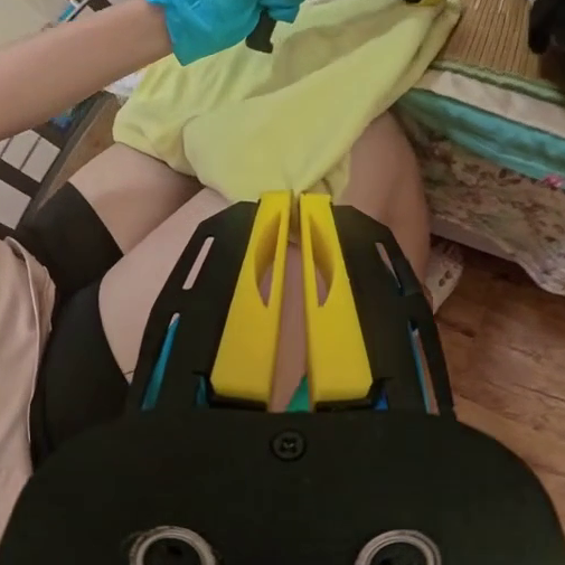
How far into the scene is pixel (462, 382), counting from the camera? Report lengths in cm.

66.5 centimeters

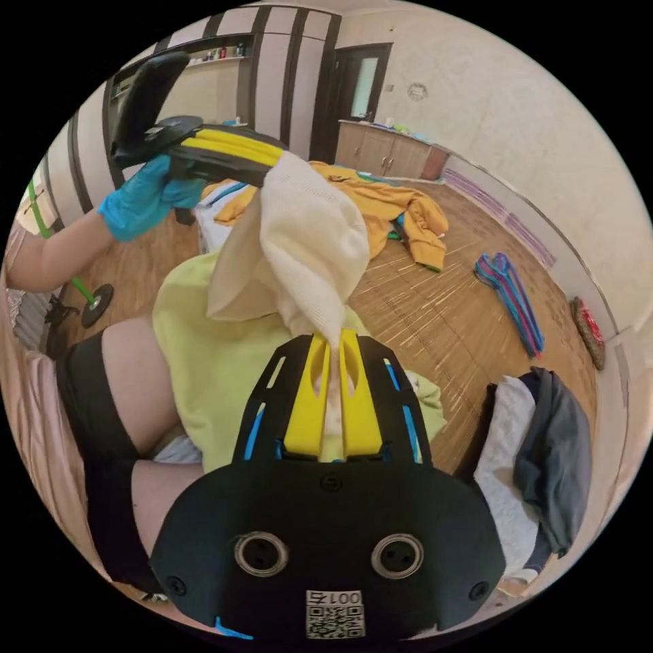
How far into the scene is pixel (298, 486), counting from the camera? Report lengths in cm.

4.3 centimeters

